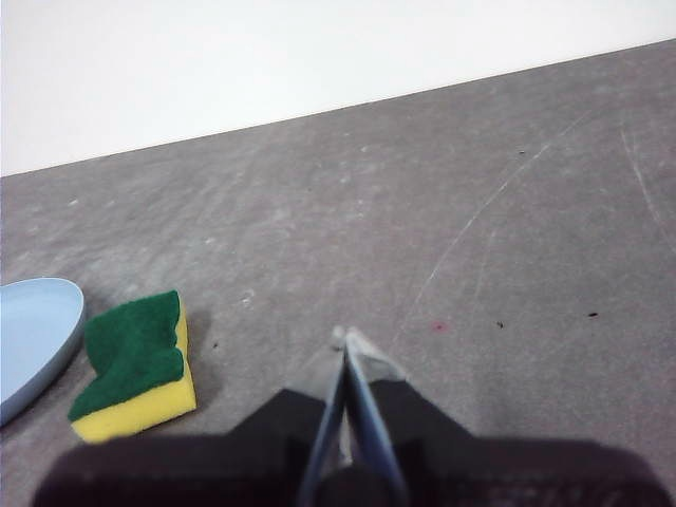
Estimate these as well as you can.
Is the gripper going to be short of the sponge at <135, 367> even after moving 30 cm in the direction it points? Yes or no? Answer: No
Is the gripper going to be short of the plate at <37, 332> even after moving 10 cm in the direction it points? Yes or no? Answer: Yes
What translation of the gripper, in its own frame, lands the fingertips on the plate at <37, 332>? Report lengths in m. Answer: 0.258 left, 0.135 down and 0.234 forward
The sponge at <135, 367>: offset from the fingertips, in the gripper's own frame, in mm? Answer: 128 left, 98 down and 131 forward
